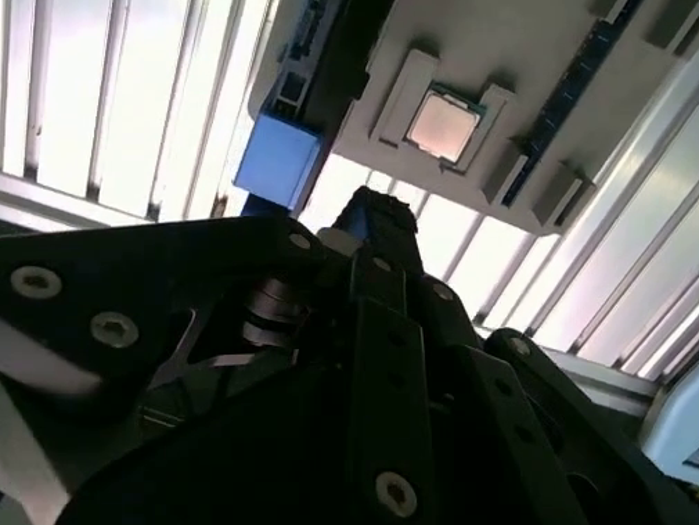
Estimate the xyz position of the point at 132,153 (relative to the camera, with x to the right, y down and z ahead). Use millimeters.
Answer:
(-136, -68, 340)

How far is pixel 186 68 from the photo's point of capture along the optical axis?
0.31m

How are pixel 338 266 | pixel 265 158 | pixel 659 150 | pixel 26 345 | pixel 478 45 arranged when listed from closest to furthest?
pixel 26 345, pixel 338 266, pixel 265 158, pixel 478 45, pixel 659 150

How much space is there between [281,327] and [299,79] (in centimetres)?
8.2

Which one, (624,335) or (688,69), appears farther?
(624,335)

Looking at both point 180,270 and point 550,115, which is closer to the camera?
point 180,270

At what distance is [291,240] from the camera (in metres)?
0.11

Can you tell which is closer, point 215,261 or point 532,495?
point 532,495

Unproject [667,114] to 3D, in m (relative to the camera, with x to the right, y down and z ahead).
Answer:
(0.186, -0.087, 0.321)

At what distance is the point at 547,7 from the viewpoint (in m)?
0.28

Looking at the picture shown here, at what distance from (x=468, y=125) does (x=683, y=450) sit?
0.32m

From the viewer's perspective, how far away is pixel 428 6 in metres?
0.28

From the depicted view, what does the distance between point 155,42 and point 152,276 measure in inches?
10.46

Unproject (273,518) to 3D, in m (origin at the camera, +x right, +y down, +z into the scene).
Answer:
(-0.009, 0.029, 0.063)

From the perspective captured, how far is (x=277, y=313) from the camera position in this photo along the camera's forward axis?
111mm

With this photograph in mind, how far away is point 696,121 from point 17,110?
1.335 feet

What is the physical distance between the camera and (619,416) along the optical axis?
1.490 feet

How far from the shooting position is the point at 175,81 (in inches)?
12.45

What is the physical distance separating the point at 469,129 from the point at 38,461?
0.28 metres

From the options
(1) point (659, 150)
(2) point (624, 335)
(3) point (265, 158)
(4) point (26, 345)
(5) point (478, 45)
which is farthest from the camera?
(2) point (624, 335)

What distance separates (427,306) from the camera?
0.12m

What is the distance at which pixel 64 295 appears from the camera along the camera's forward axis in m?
0.07

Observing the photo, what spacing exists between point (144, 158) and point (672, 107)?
0.32 m
